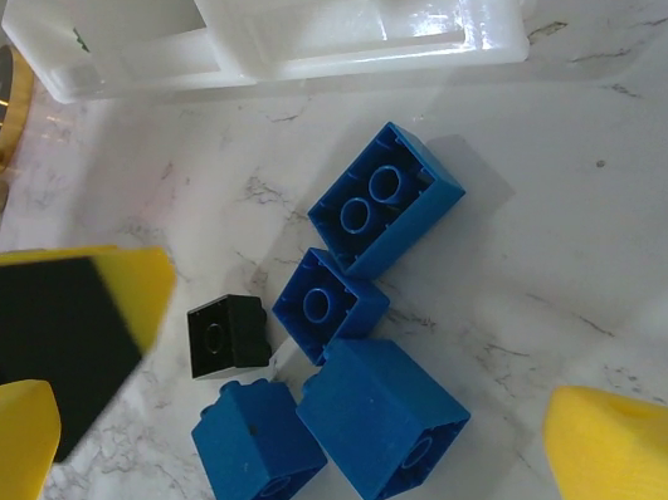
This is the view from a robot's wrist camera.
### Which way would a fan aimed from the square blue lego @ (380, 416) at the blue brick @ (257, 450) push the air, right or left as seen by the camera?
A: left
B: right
A: left

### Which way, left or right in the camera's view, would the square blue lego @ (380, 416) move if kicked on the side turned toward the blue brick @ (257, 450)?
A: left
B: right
B: right

